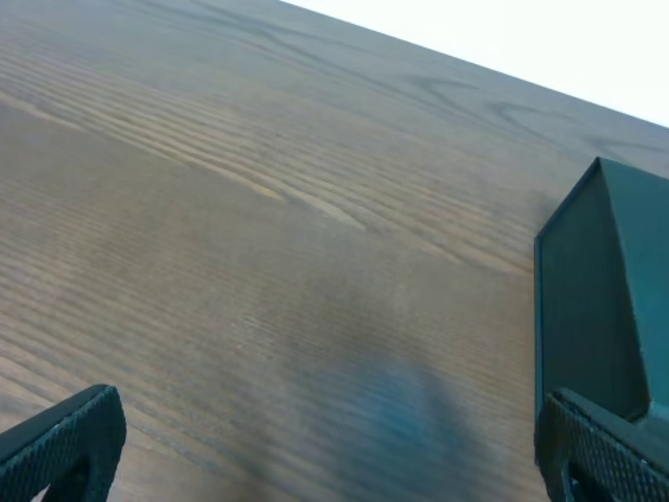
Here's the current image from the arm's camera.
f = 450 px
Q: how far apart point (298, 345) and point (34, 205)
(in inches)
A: 7.3 in
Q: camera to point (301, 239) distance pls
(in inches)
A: 11.9 in
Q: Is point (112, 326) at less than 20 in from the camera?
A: Yes
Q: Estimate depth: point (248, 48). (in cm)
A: 46.6 cm
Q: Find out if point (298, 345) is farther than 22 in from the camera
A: No
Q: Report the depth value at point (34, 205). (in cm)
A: 27.4 cm
